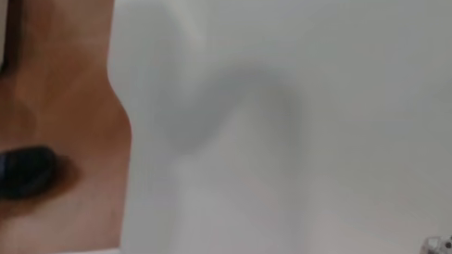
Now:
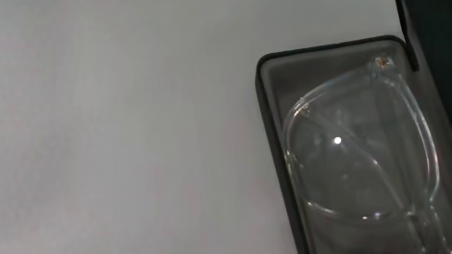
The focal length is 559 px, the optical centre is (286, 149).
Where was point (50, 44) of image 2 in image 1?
[304, 198]
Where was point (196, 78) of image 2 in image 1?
[406, 233]
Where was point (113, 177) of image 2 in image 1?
out of view
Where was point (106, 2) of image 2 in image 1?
[343, 166]
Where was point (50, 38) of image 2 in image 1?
[304, 193]
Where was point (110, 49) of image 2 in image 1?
[344, 204]
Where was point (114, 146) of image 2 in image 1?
out of view
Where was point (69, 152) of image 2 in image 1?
out of view
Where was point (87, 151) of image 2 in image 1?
out of view
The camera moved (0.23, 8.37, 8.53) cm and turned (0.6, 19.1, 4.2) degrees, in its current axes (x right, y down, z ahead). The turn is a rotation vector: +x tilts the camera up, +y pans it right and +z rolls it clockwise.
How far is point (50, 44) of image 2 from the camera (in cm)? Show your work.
In image 1: (304, 198)
Lens distortion: small
Corrected for the turn = (304, 198) rotated by (-0.6, -19.1, -4.2) degrees = (117, 212)
Parallax in y = 212 - 44 = 168 px
Pixels from centre = 212 - 149 = 63 px
Depth = (focal length * move down - pixels from centre * move ahead) / parallax = (559 * 8.37 - 63 * 8.53) / 168 = (4678.83 - 537.39) / 168 = 4141.44 / 168 = 24.7 cm
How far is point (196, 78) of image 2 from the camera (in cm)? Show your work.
In image 1: (406, 233)
Lens distortion: small
Corrected for the turn = (406, 233) rotated by (-0.6, -19.1, -4.2) degrees = (224, 236)
Parallax in y = 236 - 78 = 158 px
Pixels from centre = 236 - 149 = 87 px
Depth = (focal length * move down - pixels from centre * move ahead) / parallax = (559 * 8.37 - 87 * 8.53) / 158 = (4678.83 - 742.11) / 158 = 3936.72 / 158 = 24.9 cm
